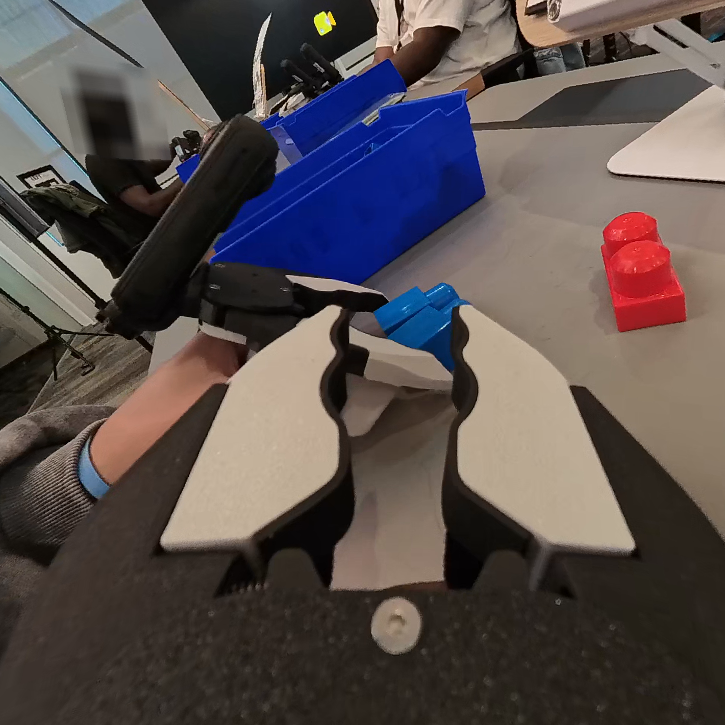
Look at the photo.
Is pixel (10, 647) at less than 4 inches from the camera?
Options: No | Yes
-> Yes
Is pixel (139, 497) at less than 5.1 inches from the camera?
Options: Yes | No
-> Yes
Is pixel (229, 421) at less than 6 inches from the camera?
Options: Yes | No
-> Yes
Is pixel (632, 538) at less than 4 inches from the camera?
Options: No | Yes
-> Yes
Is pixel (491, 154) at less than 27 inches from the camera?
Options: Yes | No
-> Yes
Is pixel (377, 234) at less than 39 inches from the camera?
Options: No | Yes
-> Yes
